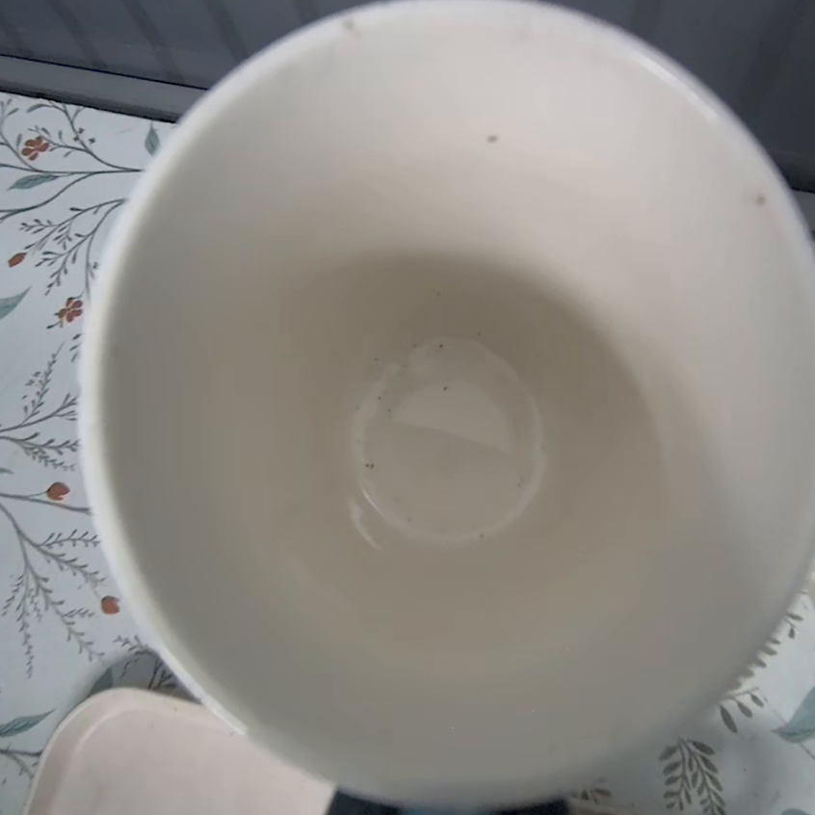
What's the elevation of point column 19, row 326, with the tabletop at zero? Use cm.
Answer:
0.0
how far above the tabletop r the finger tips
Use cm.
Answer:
19.1
